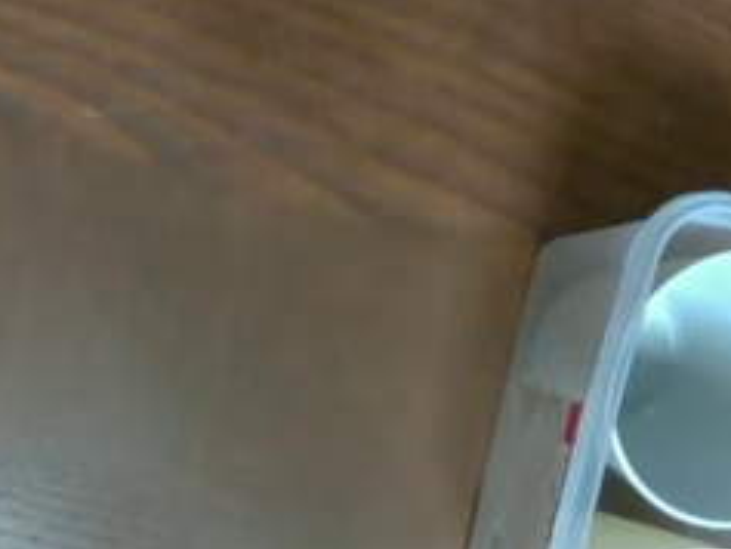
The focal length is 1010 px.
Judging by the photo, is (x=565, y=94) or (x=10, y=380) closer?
(x=10, y=380)

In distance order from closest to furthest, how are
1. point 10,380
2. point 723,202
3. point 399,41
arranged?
point 723,202
point 10,380
point 399,41

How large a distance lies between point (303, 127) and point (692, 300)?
0.470 ft

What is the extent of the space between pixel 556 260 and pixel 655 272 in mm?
77

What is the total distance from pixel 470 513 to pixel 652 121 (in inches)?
5.97

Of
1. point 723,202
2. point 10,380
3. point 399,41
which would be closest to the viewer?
point 723,202

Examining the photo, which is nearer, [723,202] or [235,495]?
[723,202]

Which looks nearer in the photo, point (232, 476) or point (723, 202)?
point (723, 202)

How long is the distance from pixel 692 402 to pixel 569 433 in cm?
8.8

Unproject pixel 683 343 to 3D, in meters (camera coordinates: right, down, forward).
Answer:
(0.109, 0.025, 0.359)

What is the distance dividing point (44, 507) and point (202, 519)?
5.4 centimetres

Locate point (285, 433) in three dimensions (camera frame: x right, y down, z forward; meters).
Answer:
(-0.028, 0.055, 0.342)

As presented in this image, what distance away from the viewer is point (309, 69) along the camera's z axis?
0.34 metres

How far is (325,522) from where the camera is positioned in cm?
34.7

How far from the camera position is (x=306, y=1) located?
34.0 cm

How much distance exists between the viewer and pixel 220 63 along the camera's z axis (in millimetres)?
334

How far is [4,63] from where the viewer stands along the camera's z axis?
31.8 centimetres

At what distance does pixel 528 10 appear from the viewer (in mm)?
357

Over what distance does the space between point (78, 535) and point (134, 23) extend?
0.560 ft

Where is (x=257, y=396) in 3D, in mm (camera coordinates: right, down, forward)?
(-37, 42, 340)

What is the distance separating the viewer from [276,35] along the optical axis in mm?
338

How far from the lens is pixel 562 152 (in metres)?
0.36

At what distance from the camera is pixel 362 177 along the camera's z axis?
1.134 ft
